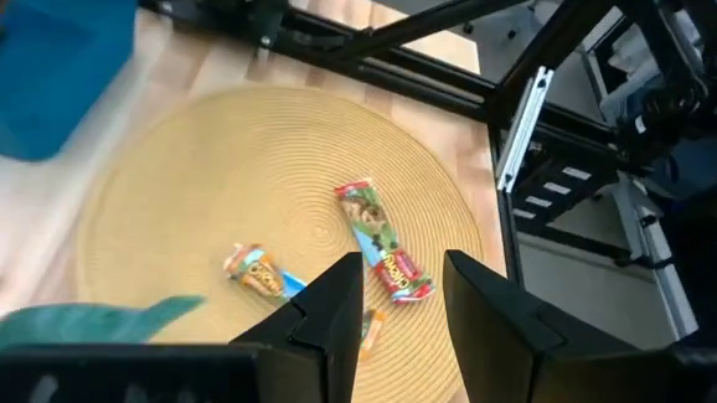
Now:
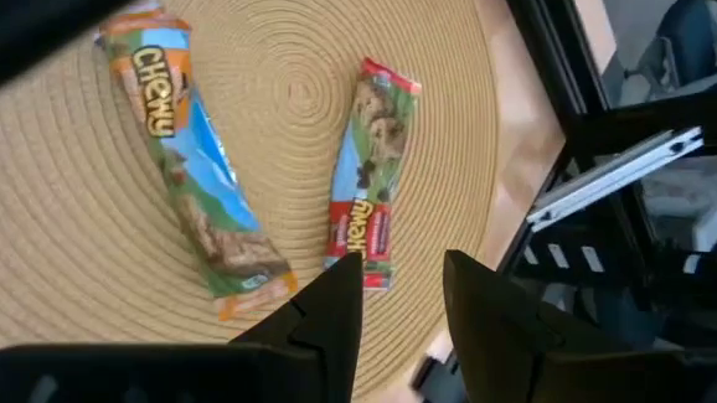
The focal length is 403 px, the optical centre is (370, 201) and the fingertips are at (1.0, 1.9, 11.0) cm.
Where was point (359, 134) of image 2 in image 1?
[360, 226]
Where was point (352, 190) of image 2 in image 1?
[377, 254]
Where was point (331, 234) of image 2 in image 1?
[385, 283]
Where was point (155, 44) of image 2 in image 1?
[253, 260]
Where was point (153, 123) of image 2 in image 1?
[273, 292]
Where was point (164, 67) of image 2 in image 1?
[262, 267]
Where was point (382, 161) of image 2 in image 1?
[380, 230]
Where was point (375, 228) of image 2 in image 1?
[402, 264]
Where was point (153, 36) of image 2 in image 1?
[250, 258]
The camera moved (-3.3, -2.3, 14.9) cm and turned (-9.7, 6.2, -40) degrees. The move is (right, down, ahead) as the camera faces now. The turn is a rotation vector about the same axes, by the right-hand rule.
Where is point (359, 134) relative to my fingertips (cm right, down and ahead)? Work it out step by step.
In image 1: (360, 226)
Lens distortion: small
Without the rotation = (360, 226) rotated by (9.7, -6.2, 40) degrees = (328, 136)
Disparity in x = 328 - 359 = -31 px
Pixels from centre = 328 - 370 = -42 px
Depth = (focal length × move right - pixels from centre × move ahead) / disparity = (403 × (-3.3) - (-42) × 14.9) / (-31) = (-1329.9 - (-625.8)) / (-31) = -704.1 / (-31) = 22.7 cm
Right of the camera = (x - centre x) × depth / focal length = (359 - 370) × 22.7 / 403 = -0.6 cm
Down from the camera = (y - centre y) × depth / focal length = (134 - 201) × 22.7 / 403 = -3.8 cm
From the fingertips = (right, down, depth) - fingertips = (-0.6, -3.8, 22.7) - (1.0, 1.9, 11.0) = (-1.6, -5.7, 11.7) cm
Would closing now pinch that exact spot? no
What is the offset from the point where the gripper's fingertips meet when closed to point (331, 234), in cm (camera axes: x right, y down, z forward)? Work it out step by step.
In image 1: (385, 283)
Lens distortion: small
Without the rotation = (385, 283) rotated by (9.7, -6.2, 40) degrees = (312, 195)
Disparity in y = 195 - 234 = -39 px
Pixels from centre = 195 - 201 = -6 px
Depth = (focal length × move down - pixels from centre × move ahead) / disparity = (403 × (-2.3) - (-6) × 14.9) / (-39) = (-926.9 - (-89.4)) / (-39) = -837.5 / (-39) = 21.5 cm
Right of the camera = (x - centre x) × depth / focal length = (331 - 370) × 21.5 / 403 = -2.1 cm
Down from the camera = (y - centre y) × depth / focal length = (234 - 201) × 21.5 / 403 = 1.8 cm
From the fingertips = (right, down, depth) - fingertips = (-2.1, 1.8, 21.5) - (1.0, 1.9, 11.0) = (-3.1, -0.1, 10.5) cm
Would closing now pinch that exact spot? no
